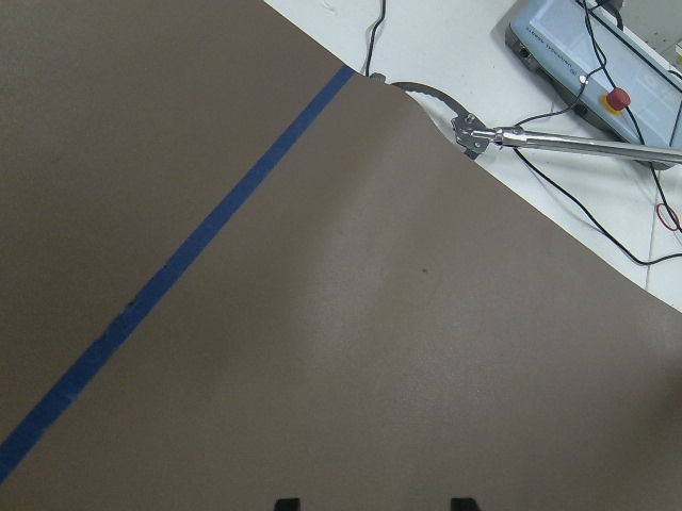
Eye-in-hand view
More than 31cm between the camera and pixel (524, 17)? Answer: yes
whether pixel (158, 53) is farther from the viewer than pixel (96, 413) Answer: yes
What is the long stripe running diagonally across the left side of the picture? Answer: A strip of blue tape
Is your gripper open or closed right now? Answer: It's open, with a wide gap between the two fingertips.
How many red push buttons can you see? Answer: Just one
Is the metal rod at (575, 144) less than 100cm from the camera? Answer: yes
